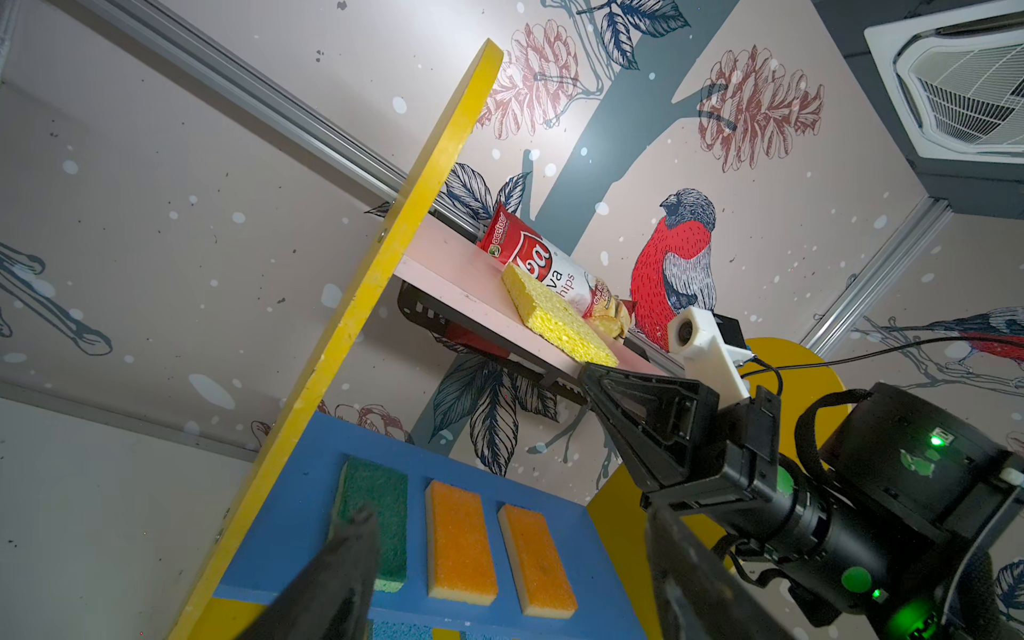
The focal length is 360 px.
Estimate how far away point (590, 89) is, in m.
0.491
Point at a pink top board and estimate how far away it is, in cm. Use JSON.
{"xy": [481, 298], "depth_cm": 23.0}
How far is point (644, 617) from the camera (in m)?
0.478
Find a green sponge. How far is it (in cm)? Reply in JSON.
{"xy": [375, 485], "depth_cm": 38.3}
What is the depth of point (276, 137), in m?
0.412
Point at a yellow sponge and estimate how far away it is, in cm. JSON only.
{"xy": [549, 316], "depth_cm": 25.0}
